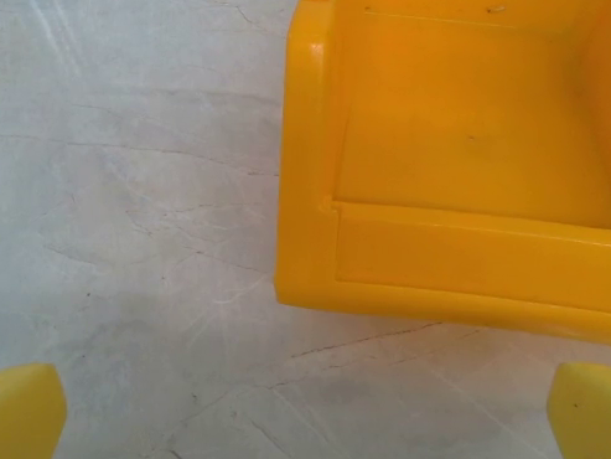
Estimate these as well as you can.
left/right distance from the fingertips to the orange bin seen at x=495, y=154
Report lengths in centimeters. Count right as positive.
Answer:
7.4
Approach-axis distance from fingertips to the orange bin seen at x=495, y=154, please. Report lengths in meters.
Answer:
0.108
